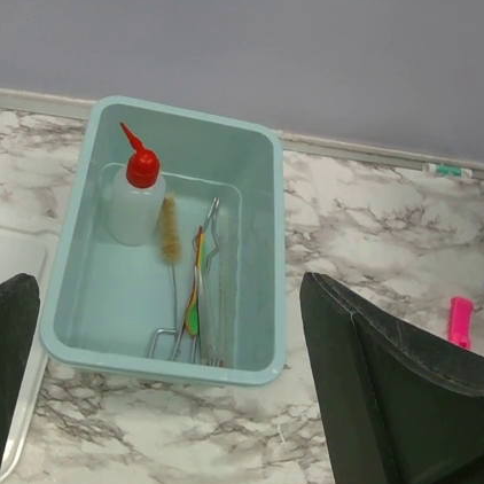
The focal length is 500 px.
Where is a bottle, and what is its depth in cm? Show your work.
Location: (139, 187)
Endpoints: (113, 182), (165, 190)
Apparent size = sqrt((165 - 113)^2 + (190 - 182)^2) = 53 px
True size ≈ 5.7 cm
Depth = focal length * true size / apparent size = 500 * 5.7 / 53 = 53.8 cm
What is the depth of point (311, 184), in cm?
73.1
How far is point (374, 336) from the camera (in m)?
0.095
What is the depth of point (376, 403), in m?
0.091
